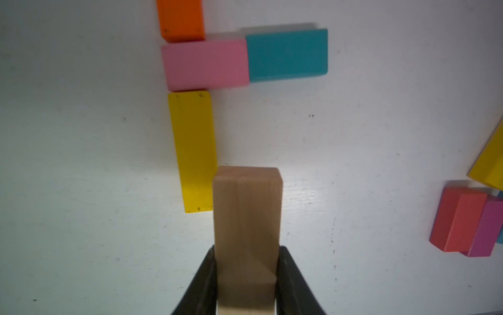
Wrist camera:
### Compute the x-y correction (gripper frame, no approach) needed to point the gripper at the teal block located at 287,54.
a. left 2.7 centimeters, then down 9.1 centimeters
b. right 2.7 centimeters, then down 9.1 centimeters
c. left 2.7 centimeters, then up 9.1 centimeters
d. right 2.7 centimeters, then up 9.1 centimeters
d

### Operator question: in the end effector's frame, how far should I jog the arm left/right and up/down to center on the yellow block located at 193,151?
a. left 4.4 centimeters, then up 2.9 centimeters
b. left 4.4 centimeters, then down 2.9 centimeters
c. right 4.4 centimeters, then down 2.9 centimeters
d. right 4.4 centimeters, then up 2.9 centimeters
a

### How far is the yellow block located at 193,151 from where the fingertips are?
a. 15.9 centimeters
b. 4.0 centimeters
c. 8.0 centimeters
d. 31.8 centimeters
c

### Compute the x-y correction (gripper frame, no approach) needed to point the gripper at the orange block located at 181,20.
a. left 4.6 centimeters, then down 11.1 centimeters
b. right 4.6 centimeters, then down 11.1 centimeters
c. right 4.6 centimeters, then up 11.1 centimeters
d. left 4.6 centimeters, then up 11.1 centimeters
d

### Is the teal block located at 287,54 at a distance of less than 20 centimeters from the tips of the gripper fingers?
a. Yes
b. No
a

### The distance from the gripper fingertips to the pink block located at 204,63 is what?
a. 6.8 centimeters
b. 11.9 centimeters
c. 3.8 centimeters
b

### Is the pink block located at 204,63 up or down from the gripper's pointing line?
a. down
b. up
b

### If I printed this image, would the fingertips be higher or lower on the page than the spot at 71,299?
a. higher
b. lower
a

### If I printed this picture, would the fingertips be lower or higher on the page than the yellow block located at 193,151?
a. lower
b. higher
a

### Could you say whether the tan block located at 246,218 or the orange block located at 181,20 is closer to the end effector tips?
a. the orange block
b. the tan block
b

